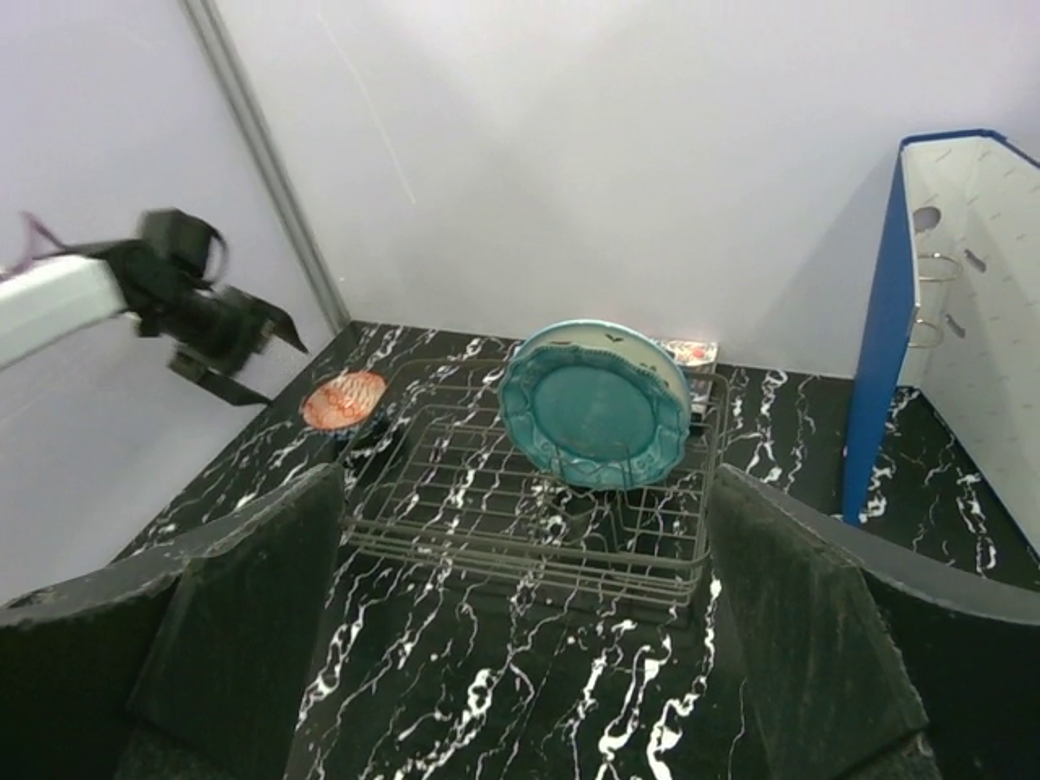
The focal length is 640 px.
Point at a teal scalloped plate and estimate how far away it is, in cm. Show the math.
Pixel: (593, 418)
Edge pixels: (500, 402), (688, 434)
Size in the image = √((688 - 500)² + (434 - 402)²) = 191 px
True size ≈ 20.3 cm
Depth = focal length × true size / size in the image = 640 × 20.3 / 191 = 68.0 cm
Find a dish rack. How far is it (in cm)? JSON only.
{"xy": [446, 496], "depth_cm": 78.4}
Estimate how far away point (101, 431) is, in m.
0.788
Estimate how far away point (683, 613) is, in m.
0.612
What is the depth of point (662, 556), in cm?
66.6
